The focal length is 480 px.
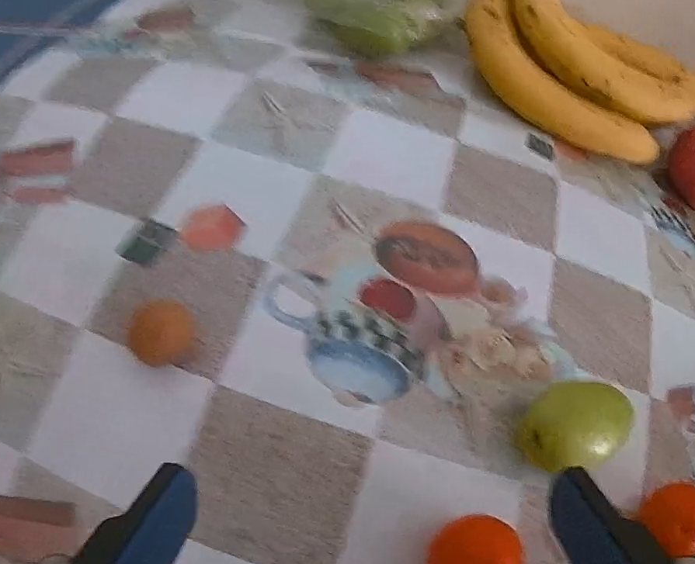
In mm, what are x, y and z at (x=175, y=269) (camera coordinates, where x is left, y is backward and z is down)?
(79, -209, -7)

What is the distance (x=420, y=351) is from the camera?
0.667ft

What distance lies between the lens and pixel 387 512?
165 mm

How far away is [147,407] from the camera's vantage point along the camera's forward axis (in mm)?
174

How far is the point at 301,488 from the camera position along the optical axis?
16.6cm

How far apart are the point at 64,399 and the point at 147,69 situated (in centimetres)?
22.2

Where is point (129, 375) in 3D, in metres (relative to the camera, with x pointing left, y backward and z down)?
(0.091, -0.180, 0.037)

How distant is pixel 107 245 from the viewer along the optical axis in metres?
0.21

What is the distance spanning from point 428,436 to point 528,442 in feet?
0.13

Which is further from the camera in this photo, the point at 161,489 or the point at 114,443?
the point at 114,443

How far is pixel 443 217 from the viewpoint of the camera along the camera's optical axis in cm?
24.4

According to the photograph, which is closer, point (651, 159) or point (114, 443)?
point (114, 443)

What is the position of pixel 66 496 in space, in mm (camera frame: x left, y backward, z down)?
(111, -149, 80)

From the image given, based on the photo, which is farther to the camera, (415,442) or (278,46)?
(278,46)

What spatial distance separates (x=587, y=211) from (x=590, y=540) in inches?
9.01

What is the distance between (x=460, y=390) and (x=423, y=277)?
0.188 feet

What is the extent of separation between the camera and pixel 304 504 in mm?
163

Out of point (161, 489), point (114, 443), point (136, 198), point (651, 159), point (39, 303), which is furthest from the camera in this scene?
point (651, 159)

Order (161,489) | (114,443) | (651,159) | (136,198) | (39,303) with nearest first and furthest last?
1. (161,489)
2. (114,443)
3. (39,303)
4. (136,198)
5. (651,159)

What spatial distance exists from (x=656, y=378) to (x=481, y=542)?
0.484ft

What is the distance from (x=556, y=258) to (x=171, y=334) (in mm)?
195

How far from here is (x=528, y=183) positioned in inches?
10.53

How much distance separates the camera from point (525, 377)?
0.665ft
